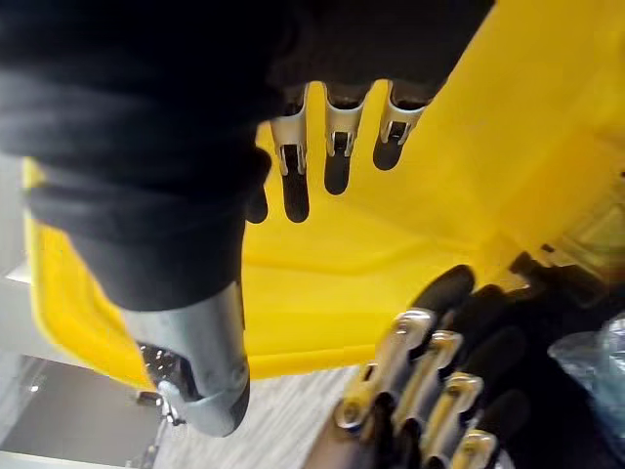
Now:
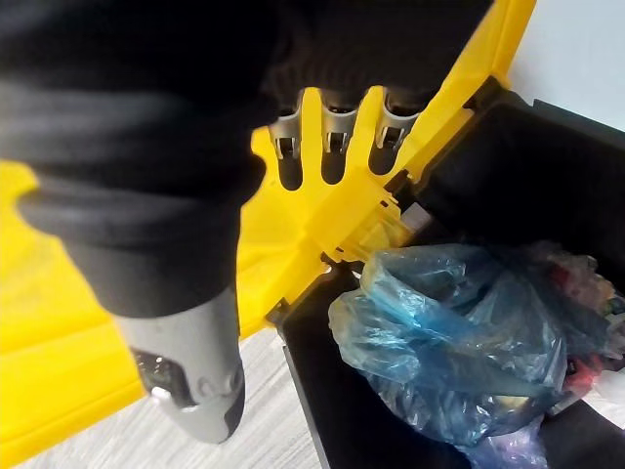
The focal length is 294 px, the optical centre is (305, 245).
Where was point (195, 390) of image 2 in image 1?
on the gripper
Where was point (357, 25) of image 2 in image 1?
on the gripper
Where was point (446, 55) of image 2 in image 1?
on the gripper
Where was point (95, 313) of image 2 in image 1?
[275, 335]
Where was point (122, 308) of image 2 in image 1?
on the gripper
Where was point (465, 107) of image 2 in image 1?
out of view
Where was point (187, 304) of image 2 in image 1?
on the gripper
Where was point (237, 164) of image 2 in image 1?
on the gripper
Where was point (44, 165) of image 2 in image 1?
on the gripper
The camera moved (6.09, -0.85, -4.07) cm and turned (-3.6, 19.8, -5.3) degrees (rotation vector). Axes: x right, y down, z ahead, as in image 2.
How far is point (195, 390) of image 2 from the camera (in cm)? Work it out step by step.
Match in image 1: it moves with the camera, so can't triangulate
Depth ≈ 7.5 cm
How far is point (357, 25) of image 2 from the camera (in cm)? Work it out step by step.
Match in image 1: it moves with the camera, so can't triangulate
Depth ≈ 6.4 cm
